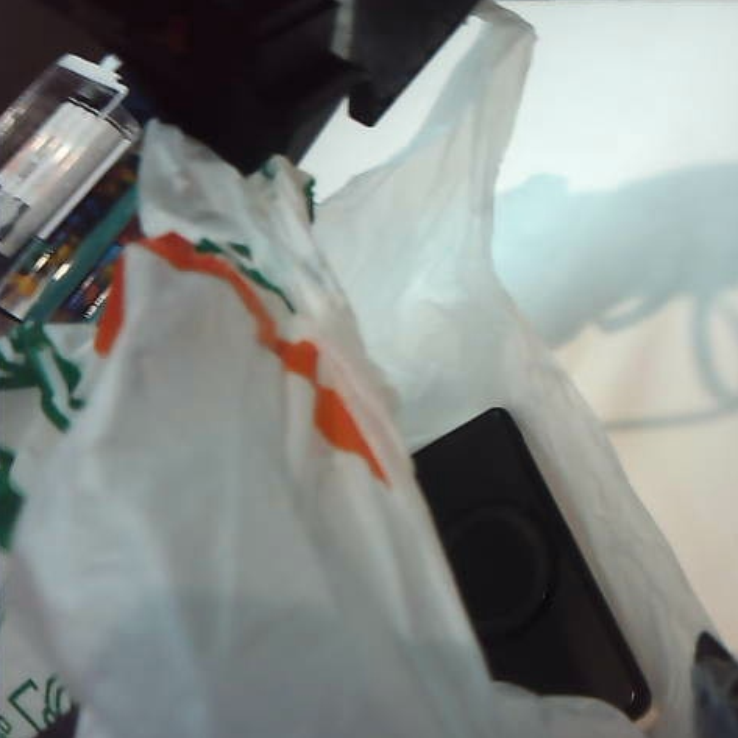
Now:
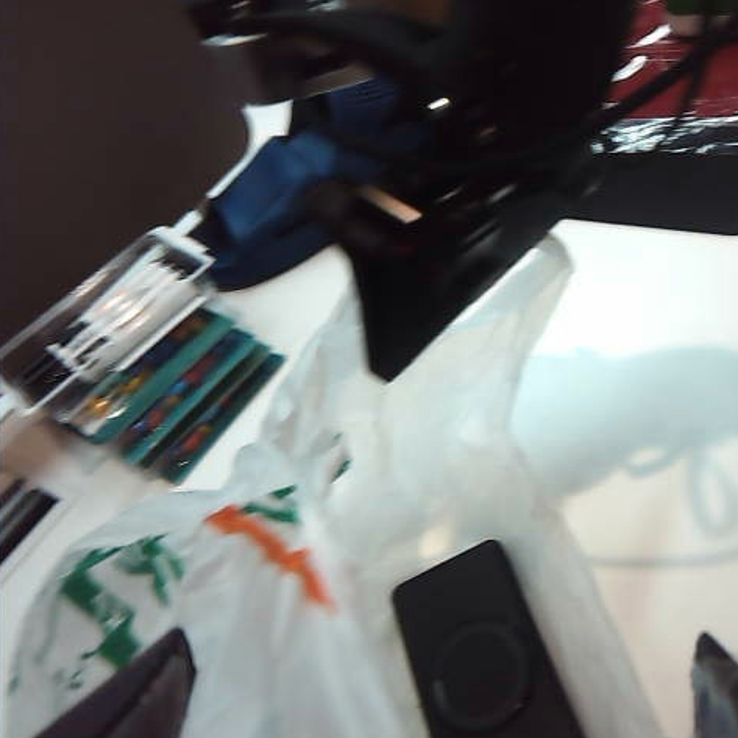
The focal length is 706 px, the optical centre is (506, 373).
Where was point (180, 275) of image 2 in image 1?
[96, 114]
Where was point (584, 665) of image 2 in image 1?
[616, 550]
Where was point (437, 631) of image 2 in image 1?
[437, 519]
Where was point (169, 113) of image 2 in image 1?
out of view
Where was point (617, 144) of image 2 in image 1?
out of view
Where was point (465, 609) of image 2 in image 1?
[469, 492]
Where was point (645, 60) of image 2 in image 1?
out of view
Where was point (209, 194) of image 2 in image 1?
hidden
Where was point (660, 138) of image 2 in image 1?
out of view
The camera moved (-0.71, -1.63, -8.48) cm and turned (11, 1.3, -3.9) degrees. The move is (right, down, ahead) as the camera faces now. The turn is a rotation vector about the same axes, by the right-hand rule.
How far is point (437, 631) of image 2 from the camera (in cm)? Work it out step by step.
In image 1: (437, 519)
Lens distortion: small
Corrected for the turn = (437, 519) rotated by (-11, -1.3, 3.9) degrees = (401, 663)
Disparity in x = 401 - 437 = -36 px
Pixels from centre = 401 - 506 = -105 px
Depth = (focal length * move right - pixels from centre * move ahead) / disparity = (706 * (-0.71) - (-105) * (-8.48)) / (-36) = (-501.26 - 890.4) / (-36) = -1391.66 / (-36) = 38.7 cm
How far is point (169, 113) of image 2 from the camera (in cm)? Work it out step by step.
In image 1: out of view, so can't triangulate
Depth ~ 68.1 cm
